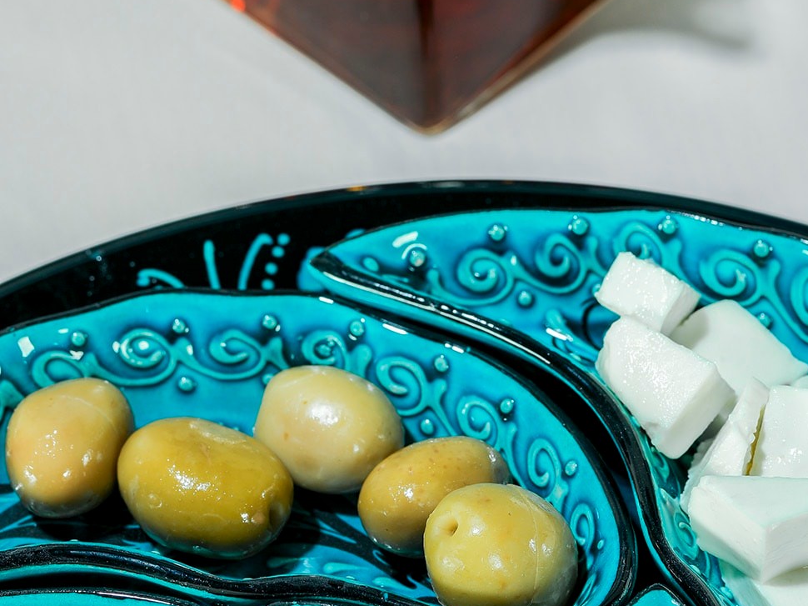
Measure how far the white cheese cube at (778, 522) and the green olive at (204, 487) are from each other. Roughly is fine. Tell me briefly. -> Roughly 0.10 m.
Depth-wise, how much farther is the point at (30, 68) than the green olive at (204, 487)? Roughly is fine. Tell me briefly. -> Something like 0.10 m.
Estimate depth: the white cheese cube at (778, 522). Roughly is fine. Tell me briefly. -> 0.40 m.
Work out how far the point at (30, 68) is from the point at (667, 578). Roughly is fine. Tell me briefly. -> roughly 0.19 m
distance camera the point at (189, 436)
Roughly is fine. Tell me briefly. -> 0.42 m, roughly.
